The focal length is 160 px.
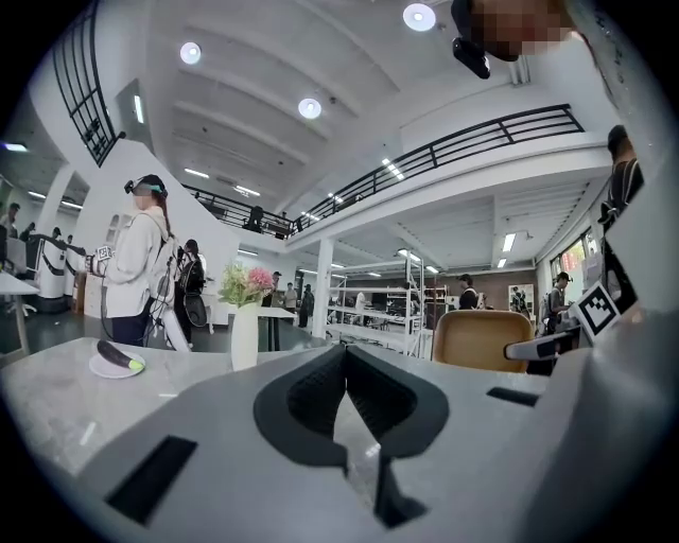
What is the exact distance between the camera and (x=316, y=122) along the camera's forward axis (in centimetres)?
392.8

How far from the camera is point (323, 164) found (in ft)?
15.55

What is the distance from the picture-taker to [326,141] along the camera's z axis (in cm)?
463.0

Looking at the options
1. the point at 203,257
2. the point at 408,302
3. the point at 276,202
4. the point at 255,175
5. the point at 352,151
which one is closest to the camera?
the point at 408,302

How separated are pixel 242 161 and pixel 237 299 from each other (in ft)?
24.17

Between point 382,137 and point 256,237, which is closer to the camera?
point 382,137

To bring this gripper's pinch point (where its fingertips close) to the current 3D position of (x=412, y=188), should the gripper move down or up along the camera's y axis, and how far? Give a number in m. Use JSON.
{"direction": "up", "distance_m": 1.235}

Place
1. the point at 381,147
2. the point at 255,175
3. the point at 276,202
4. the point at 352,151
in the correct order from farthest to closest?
the point at 276,202 → the point at 255,175 → the point at 381,147 → the point at 352,151

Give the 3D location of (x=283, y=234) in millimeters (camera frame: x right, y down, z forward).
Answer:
(-2108, -1200, 5551)

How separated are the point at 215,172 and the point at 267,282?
8260mm

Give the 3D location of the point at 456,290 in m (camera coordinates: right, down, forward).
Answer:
(4.540, 0.880, 5.534)

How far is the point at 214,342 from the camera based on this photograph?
200.1 centimetres

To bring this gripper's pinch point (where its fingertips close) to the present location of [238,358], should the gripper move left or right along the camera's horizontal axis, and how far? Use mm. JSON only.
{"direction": "left", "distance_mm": 275}

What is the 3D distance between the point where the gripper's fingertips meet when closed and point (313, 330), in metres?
3.46

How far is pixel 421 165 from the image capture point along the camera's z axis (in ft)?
7.62

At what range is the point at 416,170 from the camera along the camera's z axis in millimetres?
2496

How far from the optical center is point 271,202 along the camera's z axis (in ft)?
24.37

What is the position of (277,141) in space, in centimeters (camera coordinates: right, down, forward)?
(-223.4, -438.4, 447.8)

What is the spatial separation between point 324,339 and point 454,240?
3.97 meters

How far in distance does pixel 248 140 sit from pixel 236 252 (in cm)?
442.0

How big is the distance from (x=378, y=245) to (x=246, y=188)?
6631 mm

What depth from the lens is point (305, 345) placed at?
2.78 meters

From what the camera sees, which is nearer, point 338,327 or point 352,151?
point 338,327

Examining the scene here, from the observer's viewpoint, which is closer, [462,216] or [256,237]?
[462,216]

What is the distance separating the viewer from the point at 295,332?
11.889 ft

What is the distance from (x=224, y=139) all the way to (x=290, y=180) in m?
3.12

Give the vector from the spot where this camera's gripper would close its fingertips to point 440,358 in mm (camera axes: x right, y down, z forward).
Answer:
(189, 129, 155)
